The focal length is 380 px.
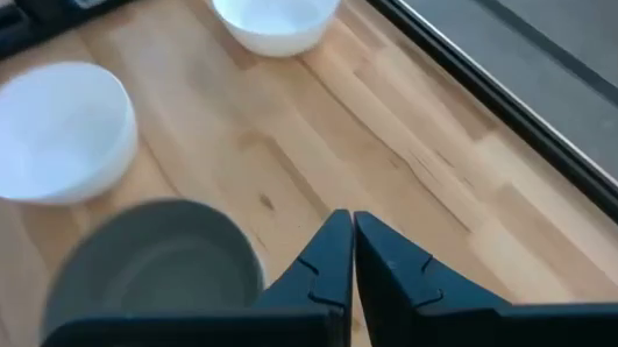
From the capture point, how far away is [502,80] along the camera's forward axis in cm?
157.0

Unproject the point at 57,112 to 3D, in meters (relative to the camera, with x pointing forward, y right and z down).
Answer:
(0.446, -0.291, -0.071)

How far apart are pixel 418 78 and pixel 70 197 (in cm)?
40.5

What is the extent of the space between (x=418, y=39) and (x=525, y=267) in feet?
0.996

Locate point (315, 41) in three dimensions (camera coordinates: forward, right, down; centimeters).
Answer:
(46.9, 0.9, -16.5)

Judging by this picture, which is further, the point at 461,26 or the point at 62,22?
the point at 461,26

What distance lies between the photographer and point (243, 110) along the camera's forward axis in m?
0.458

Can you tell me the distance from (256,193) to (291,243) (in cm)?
6.7

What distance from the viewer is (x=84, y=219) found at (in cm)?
40.5

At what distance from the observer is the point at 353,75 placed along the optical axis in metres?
0.474

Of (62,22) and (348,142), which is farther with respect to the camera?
(62,22)

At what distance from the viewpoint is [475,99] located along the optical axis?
45.0 cm

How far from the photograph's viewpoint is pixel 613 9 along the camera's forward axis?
5.607 ft

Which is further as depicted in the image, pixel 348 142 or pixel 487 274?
pixel 348 142

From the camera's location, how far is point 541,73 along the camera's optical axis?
5.159ft

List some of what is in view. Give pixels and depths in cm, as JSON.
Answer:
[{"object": "dark grey bowl", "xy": [153, 267], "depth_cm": 34.8}]

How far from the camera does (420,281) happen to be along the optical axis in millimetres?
67

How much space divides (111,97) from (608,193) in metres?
0.547
